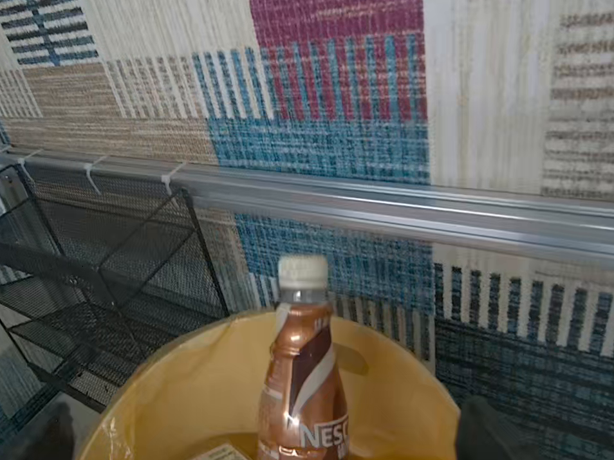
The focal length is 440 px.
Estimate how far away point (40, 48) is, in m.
0.502
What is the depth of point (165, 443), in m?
0.348
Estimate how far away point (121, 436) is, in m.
0.314
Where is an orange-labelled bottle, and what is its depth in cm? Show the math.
Position in the image: (302, 408)
Edge pixels: (259, 416), (347, 415)
Apparent size = sqrt((347 - 259)**2 + (416 - 415)**2) = 88 px
Real size ~ 5.0 cm
Distance = focal length * real size / apparent size = 440 * 5.0 / 88 = 25.0 cm
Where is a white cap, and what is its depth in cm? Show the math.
Position in the image: (302, 269)
Edge pixels: (279, 272), (327, 271)
Apparent size = sqrt((327 - 279)**2 + (272 - 271)**2) = 48 px
Real size ~ 2.8 cm
Distance = focal length * real size / apparent size = 440 * 2.8 / 48 = 25.7 cm
